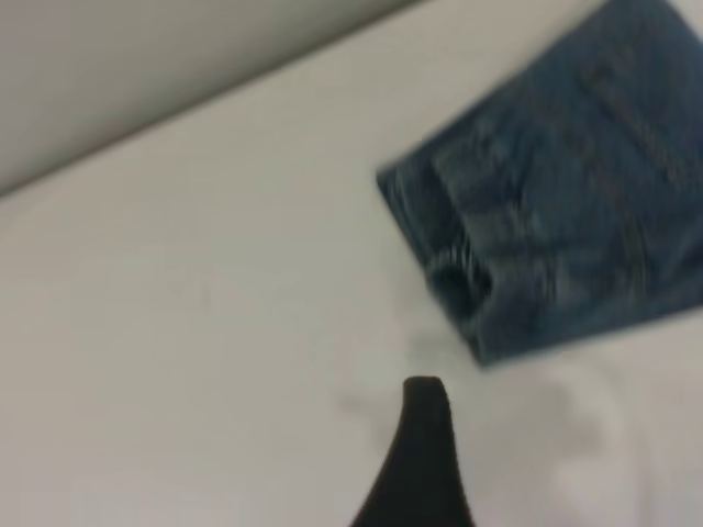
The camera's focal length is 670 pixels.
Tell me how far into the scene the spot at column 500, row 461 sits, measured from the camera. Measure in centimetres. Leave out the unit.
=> 42.4
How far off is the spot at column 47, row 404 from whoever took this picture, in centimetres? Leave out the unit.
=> 49.7
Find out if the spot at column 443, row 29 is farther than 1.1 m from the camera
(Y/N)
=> N
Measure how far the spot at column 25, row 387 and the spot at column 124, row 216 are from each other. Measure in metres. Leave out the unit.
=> 0.146
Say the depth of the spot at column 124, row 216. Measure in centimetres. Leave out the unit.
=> 52.6
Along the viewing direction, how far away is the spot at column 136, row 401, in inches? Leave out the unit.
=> 19.0
